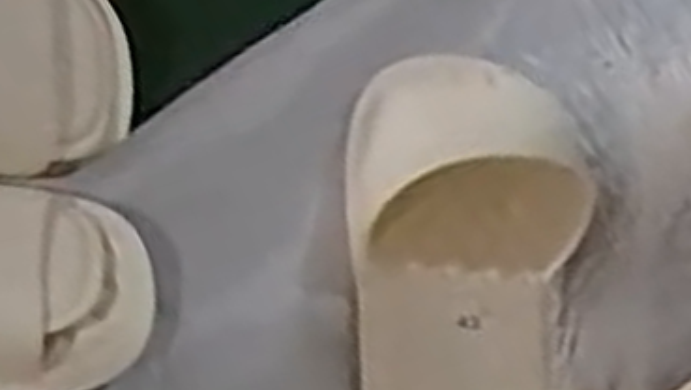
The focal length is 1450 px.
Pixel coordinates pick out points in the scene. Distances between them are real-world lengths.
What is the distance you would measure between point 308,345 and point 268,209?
8.5 cm

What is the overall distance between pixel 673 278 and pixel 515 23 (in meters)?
0.172

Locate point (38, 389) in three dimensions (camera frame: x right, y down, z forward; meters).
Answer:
(-0.125, 0.079, 0.588)

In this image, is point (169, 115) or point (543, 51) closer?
point (169, 115)

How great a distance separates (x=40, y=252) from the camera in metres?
0.593

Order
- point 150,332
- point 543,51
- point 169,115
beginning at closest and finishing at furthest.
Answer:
point 150,332 → point 169,115 → point 543,51

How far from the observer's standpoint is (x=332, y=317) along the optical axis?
2.053 ft

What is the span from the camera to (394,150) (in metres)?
0.675

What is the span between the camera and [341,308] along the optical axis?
0.627 m

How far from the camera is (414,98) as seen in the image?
69.7 centimetres

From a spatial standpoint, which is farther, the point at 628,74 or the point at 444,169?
the point at 628,74

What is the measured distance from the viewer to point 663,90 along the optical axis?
2.318ft

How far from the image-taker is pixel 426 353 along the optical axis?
2.001 ft

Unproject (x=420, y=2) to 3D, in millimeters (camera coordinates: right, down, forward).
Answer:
(38, -98, 745)

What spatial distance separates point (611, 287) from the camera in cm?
64.3

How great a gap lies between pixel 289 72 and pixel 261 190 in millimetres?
65

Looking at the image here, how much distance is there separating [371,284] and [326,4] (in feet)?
0.549

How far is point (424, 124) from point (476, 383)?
0.134 meters

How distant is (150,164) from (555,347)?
0.198 metres

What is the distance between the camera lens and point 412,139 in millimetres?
676

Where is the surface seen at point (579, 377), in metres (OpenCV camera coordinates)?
(0.095, 0.074, 0.613)

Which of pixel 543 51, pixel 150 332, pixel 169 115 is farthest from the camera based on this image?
pixel 543 51

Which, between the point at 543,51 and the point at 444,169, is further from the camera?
the point at 543,51
